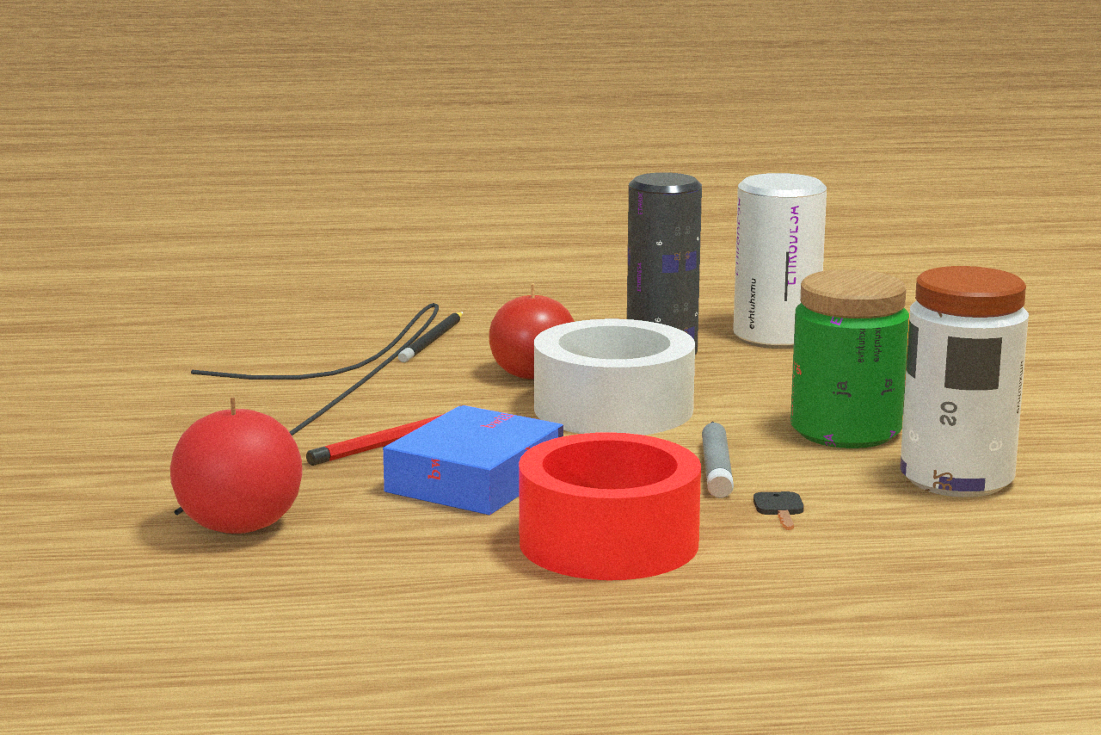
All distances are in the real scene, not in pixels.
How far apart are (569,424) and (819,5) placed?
2235mm

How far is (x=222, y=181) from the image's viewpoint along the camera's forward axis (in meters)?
1.964

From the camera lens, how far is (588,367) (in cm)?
122.1

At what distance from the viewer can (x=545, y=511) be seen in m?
1.022

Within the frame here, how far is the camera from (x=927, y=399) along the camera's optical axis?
1119 millimetres

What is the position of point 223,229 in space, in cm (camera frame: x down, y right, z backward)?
(-13.0, -30.8, -176.6)

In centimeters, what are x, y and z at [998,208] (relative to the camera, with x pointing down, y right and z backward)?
(-15.6, 44.1, -184.6)

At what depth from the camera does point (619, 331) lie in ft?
4.284

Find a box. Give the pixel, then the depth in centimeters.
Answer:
(464, 458), 111.2 centimeters

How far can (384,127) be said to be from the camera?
224.2 cm

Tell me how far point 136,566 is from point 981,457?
0.496 metres

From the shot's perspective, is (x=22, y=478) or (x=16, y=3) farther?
(x=16, y=3)

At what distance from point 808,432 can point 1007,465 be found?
0.455ft

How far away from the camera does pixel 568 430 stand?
124.1 cm

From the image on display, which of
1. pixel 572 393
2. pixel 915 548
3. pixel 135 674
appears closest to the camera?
pixel 135 674

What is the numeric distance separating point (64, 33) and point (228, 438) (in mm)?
2103

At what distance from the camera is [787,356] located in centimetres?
139.5

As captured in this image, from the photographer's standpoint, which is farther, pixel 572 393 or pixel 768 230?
pixel 768 230
